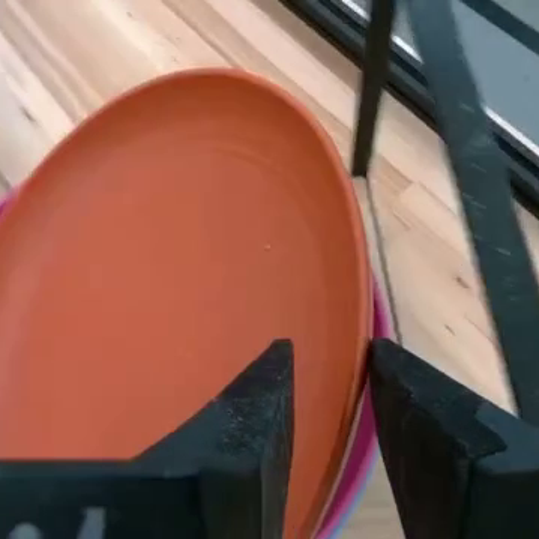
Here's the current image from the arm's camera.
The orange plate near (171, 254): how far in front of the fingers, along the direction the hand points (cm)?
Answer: 7.3 centimeters
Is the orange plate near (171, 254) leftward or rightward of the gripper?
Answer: left
